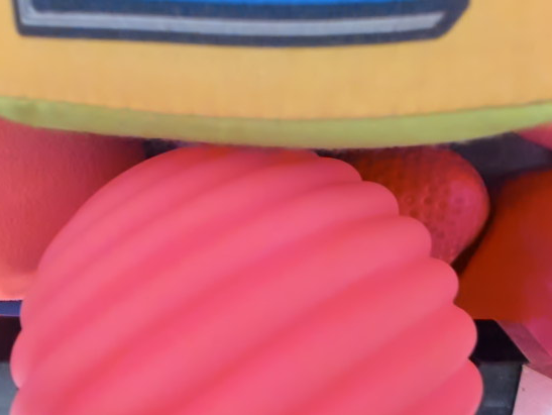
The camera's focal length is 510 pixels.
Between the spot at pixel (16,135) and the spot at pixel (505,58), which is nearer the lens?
Looks like the spot at pixel (505,58).
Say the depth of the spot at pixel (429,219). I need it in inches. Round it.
5in or so.
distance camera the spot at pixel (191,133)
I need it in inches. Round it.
3in from the camera.
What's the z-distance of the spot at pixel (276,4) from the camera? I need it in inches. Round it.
Roughly 2in.
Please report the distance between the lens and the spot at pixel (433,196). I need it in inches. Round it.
Depth: 4in.
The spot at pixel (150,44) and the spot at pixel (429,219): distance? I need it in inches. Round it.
3in
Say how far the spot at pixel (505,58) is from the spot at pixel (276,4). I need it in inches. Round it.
They're about 1in apart.
